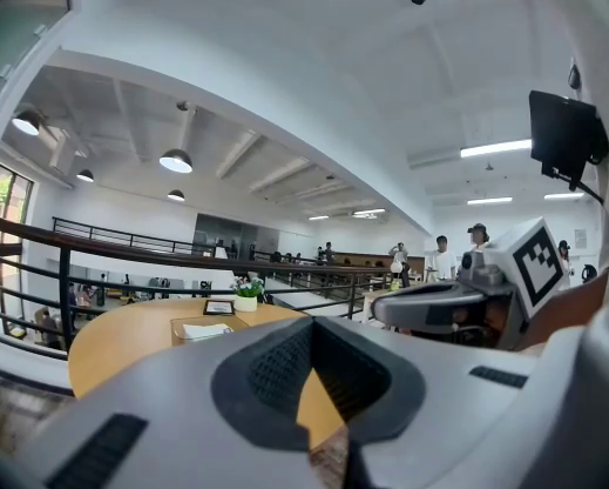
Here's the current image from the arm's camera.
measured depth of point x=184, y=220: 16.6 feet.
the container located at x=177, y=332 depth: 1.3 feet.
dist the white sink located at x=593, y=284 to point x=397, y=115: Not in this picture.
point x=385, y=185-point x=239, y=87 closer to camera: Point x=239, y=87.
